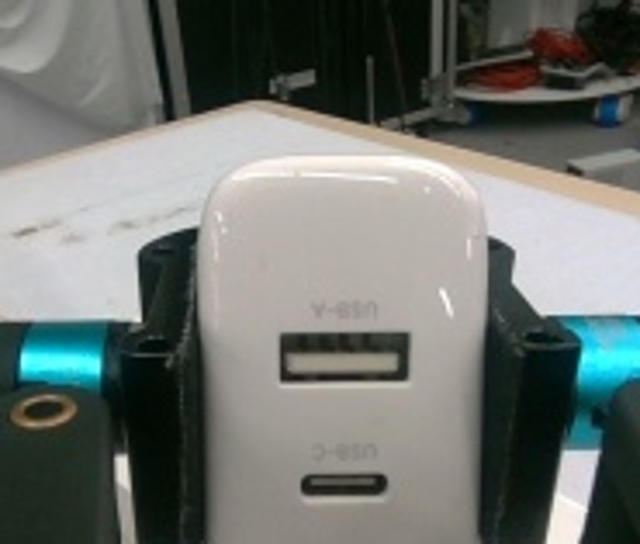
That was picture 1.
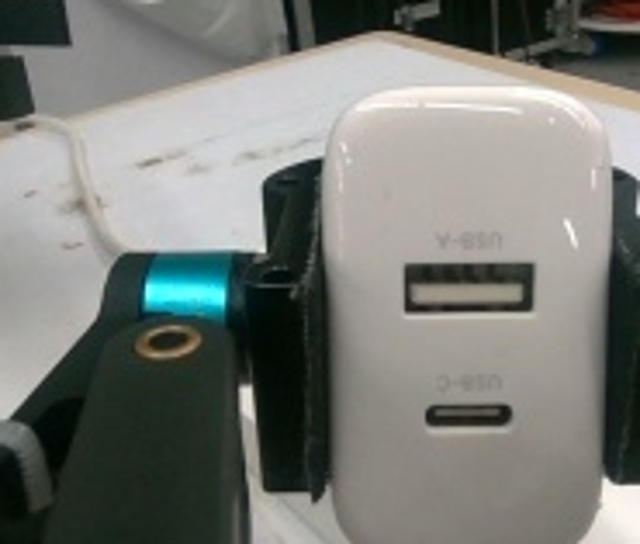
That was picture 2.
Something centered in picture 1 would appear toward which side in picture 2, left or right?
right

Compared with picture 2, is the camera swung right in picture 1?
yes

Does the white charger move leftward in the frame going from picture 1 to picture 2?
no

